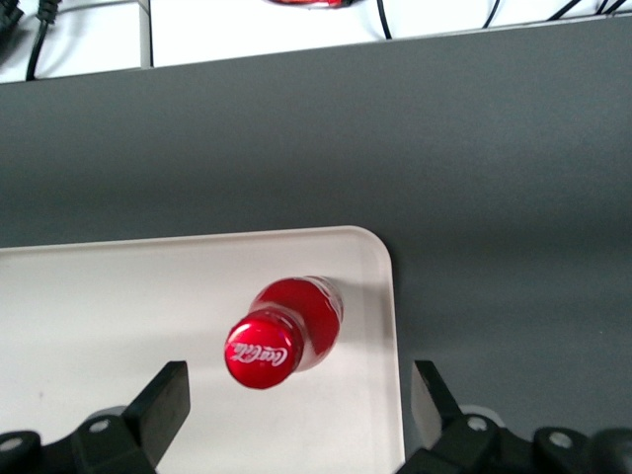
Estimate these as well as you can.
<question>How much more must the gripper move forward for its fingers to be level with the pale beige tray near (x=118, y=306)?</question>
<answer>6.7 inches.</answer>
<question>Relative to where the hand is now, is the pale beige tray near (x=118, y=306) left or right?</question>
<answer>Left.</answer>
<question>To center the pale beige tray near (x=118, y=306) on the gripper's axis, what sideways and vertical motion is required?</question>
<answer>Left 6.6 inches, then down 1.1 inches.</answer>
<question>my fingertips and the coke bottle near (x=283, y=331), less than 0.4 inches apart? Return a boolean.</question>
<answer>False</answer>
